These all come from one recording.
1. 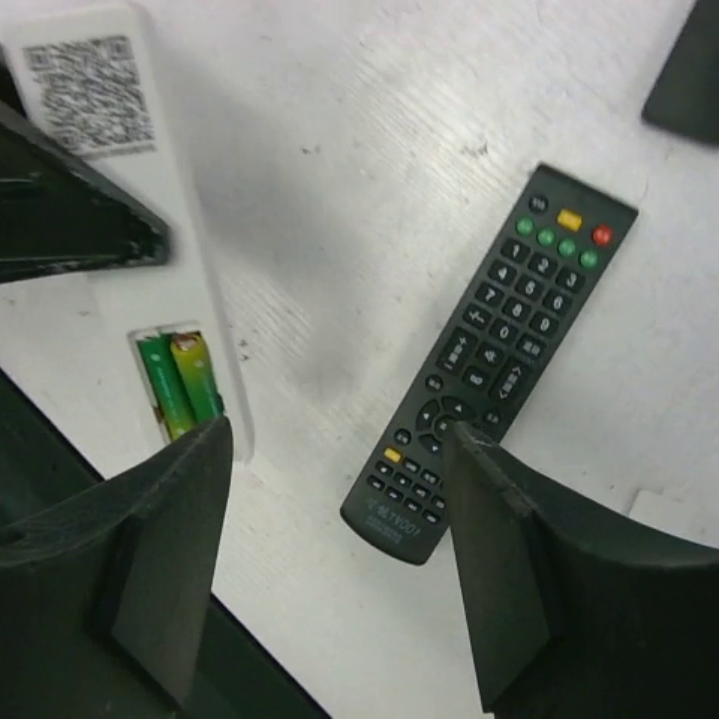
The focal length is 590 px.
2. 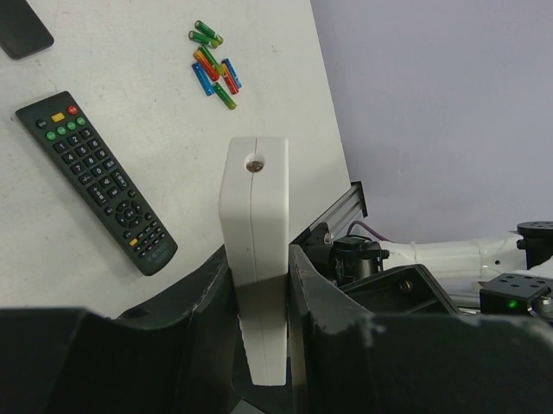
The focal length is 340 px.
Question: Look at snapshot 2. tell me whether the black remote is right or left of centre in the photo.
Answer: Left.

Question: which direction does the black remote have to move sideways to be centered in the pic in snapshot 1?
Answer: Left.

